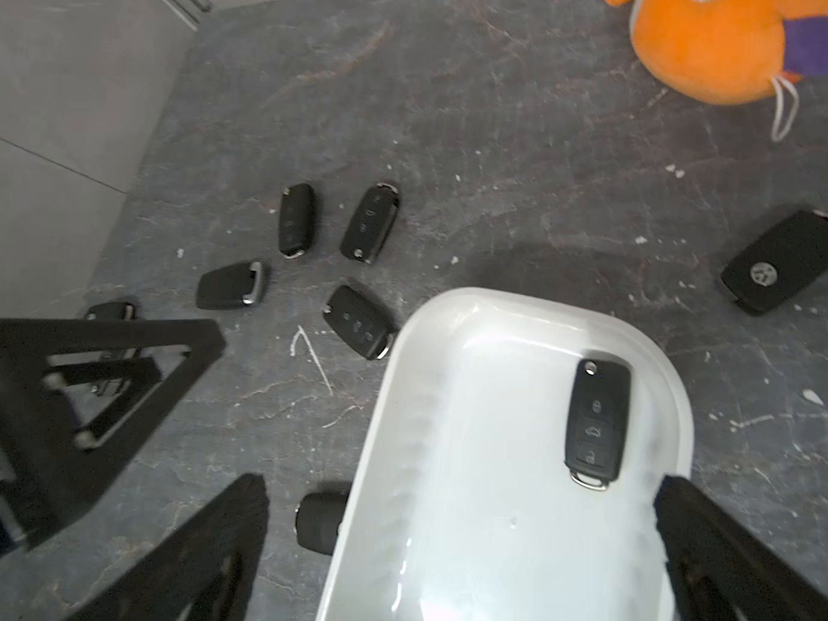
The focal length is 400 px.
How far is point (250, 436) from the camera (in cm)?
34.7
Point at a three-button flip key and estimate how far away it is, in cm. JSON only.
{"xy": [602, 386], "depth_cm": 24.1}
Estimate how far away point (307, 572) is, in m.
0.296
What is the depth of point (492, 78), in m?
0.358
